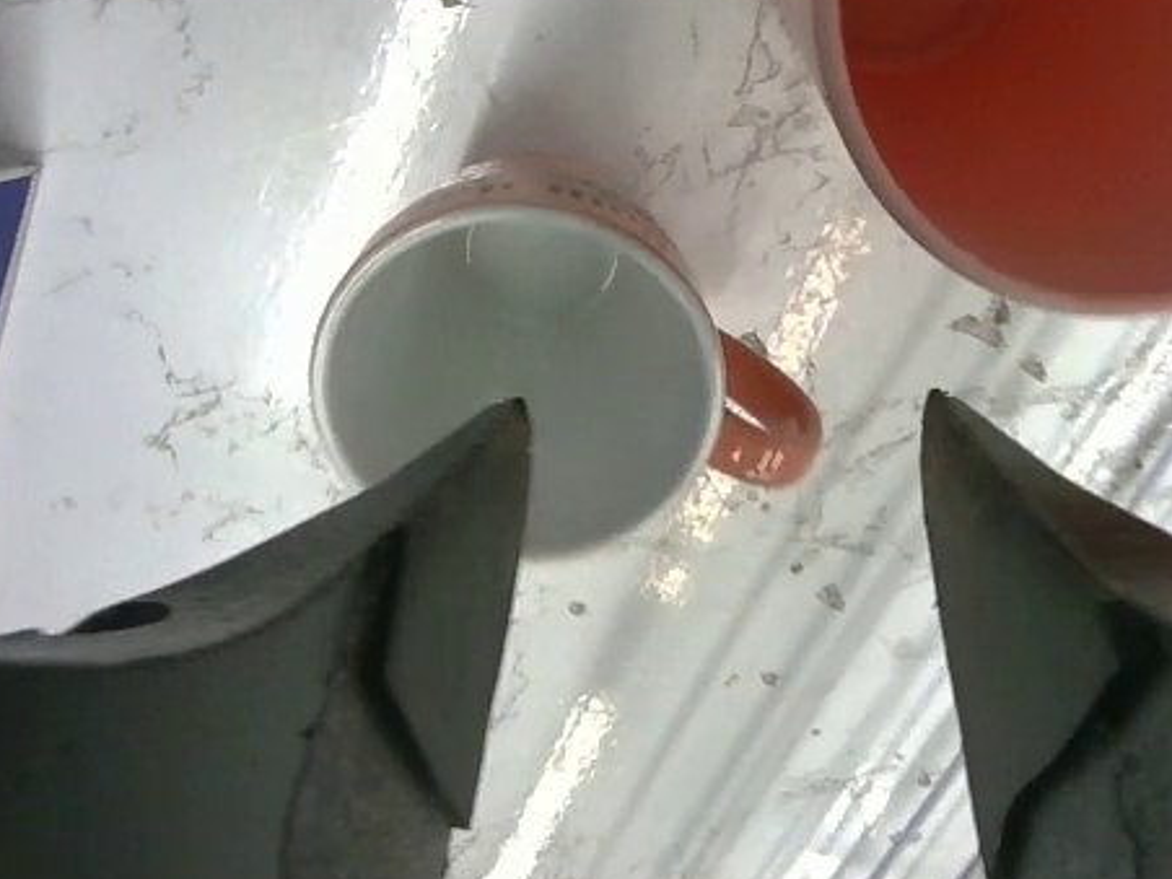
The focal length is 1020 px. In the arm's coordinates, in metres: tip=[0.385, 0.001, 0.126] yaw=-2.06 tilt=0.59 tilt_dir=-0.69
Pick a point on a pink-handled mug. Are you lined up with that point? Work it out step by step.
Pink-handled mug: pixel (522, 281)
Going straight down, the gripper lands at: (707, 363)
Gap right in the picture ≈ -0.038 m
Gap up in the picture ≈ -0.009 m (as if seen from straight overhead; perspective puts the point's pixel above the landing spot)
Picture right, in the arm's axes = (cos(yaw), sin(yaw)) = (cos(-2.06), sin(-2.06)) = (-0.470, -0.883)
Picture up, in the arm's axes = (-sin(yaw), cos(yaw)) = (0.883, -0.470)
Move = gap right · picture right + gap up · picture up = -0.038 · (-0.470, -0.883) + (-0.009) · (0.883, -0.470) = (0.010, 0.038) m
Goal = tip + move = (0.385, 0.001) + (0.010, 0.038) = (0.395, 0.039) m
Distance to move = √(0.010² + 0.038²) = 0.039 m
Lined up (within 0.02 m)? 0.039 ≥ 0.02, so no
